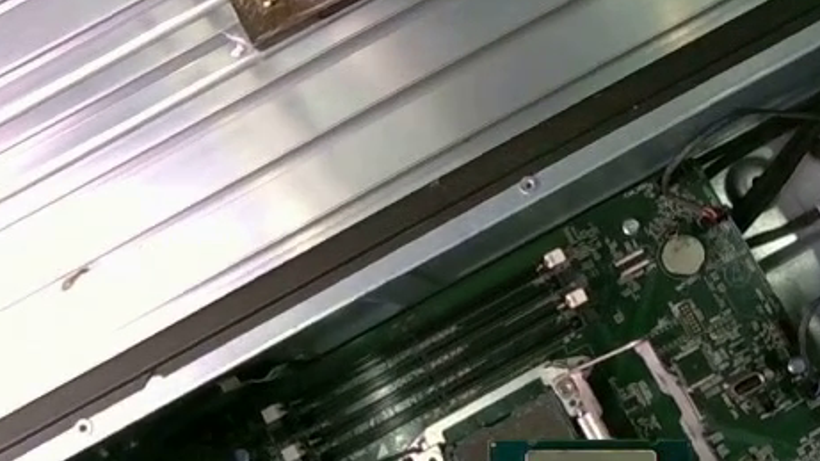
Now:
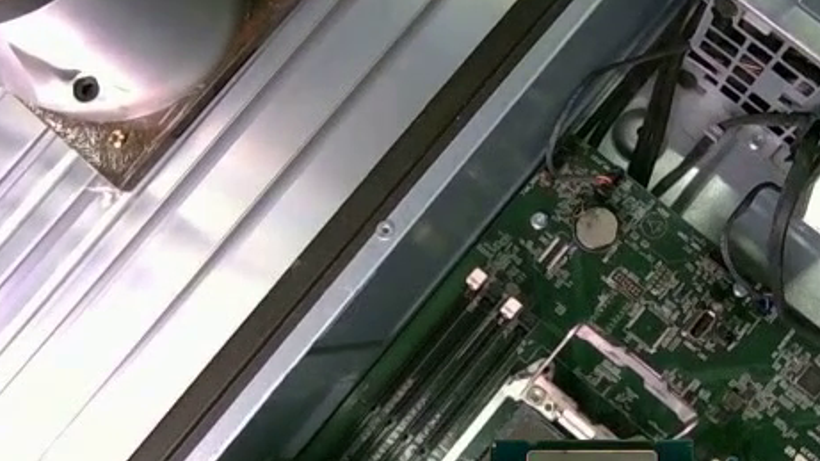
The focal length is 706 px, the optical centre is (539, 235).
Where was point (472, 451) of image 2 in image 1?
[486, 414]
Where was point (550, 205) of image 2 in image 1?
[647, 217]
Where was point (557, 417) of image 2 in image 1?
[578, 415]
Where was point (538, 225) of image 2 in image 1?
[628, 230]
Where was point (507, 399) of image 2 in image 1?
[537, 380]
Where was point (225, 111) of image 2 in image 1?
[375, 10]
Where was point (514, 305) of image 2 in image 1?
[581, 297]
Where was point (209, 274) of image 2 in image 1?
[300, 157]
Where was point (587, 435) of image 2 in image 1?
[598, 438]
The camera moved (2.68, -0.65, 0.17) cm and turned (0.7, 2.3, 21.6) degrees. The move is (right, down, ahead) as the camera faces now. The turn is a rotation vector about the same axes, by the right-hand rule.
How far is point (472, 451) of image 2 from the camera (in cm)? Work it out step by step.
In image 1: (486, 414)
Lens distortion: small
Corrected for the turn = (486, 414) rotated by (-0.7, -2.3, -21.6) degrees = (530, 436)
Shift in x = 530 - 472 = 58 px
Pixels from centre = 530 - 539 = -9 px
Depth = (focal length * move right - pixels from centre * move ahead) / shift = (706 * 2.68 - (-9) * 0.17) / 58 = (1892.08 - (-1.53)) / 58 = 1893.61 / 58 = 32.6 cm
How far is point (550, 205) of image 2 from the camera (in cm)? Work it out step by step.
In image 1: (647, 217)
Lens distortion: small
Corrected for the turn = (647, 217) rotated by (-0.7, -2.3, -21.6) degrees = (606, 192)
Shift in x = 606 - 550 = 56 px
Pixels from centre = 606 - 539 = 67 px
Depth = (focal length * move right - pixels from centre * move ahead) / shift = (706 * 2.68 - 67 * 0.17) / 56 = (1892.08 - 11.39) / 56 = 1880.69 / 56 = 33.6 cm
